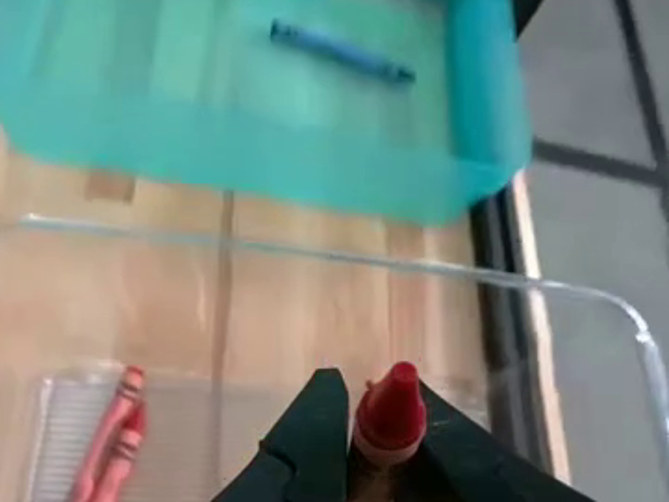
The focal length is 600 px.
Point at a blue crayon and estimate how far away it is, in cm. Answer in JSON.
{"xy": [290, 34], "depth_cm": 35.7}
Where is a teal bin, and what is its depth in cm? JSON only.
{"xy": [134, 76], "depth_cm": 32.3}
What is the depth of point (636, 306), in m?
1.49
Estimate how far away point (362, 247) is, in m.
0.32
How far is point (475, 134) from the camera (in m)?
0.33
